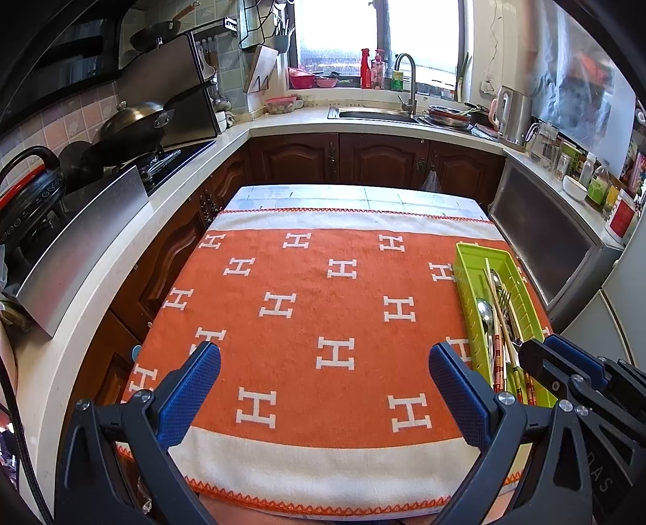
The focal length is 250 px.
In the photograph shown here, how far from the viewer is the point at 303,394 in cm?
26.1

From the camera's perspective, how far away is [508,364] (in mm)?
255

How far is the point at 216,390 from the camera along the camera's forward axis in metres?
0.259

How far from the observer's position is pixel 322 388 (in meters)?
0.266

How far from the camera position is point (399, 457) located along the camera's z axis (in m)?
0.201

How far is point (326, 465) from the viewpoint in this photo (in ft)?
0.657

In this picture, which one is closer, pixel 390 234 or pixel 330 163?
pixel 390 234

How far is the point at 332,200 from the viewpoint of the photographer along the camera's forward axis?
564mm

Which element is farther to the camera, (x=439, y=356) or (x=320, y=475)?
(x=320, y=475)

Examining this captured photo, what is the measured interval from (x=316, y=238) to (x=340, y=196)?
0.183 metres

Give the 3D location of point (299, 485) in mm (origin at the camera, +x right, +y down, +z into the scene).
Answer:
(-23, 215, 184)

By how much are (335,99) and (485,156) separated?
86.1 centimetres

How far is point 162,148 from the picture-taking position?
60.1 cm

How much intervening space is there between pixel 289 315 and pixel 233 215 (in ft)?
1.019

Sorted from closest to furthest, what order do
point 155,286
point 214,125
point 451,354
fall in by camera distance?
point 451,354
point 155,286
point 214,125

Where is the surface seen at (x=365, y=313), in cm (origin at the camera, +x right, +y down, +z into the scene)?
(6.1, 5.5, 34.0)

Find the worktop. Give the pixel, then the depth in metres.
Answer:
(323, 477), 0.191 metres

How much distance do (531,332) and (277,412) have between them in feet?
1.200
